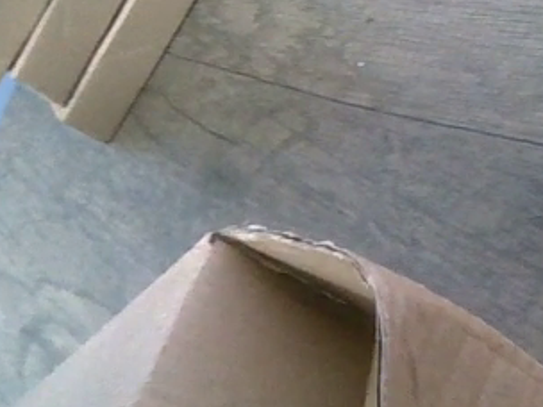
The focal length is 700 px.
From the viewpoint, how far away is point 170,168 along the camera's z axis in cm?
37.7

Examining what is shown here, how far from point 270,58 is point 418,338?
0.244m

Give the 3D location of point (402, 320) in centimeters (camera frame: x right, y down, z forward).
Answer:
(2.2, 1.9, 11.3)

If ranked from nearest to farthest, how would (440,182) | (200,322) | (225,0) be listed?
(200,322) → (440,182) → (225,0)

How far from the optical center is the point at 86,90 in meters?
0.416

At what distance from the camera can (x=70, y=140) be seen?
0.489 metres

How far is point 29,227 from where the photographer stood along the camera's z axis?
49.4 centimetres

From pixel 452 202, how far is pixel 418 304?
0.116m

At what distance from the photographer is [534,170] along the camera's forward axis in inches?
8.16

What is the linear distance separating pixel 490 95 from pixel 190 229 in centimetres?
16.7

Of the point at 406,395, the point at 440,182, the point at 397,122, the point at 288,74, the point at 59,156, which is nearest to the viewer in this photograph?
the point at 406,395

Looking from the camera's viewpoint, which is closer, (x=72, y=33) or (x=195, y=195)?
(x=195, y=195)

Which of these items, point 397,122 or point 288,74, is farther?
point 288,74

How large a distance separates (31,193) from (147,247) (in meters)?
0.176

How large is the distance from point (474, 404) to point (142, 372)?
0.190 feet

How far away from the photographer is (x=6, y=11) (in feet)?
1.247

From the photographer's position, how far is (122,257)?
0.386 metres

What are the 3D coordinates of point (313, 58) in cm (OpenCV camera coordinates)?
(1.9, -6.4, 31.3)

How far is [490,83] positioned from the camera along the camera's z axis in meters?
0.232

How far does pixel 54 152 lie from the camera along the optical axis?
0.502 metres

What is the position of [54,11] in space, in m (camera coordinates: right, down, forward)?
(-0.111, -0.100, 0.388)

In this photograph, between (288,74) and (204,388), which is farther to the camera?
(288,74)

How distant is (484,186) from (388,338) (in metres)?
0.128
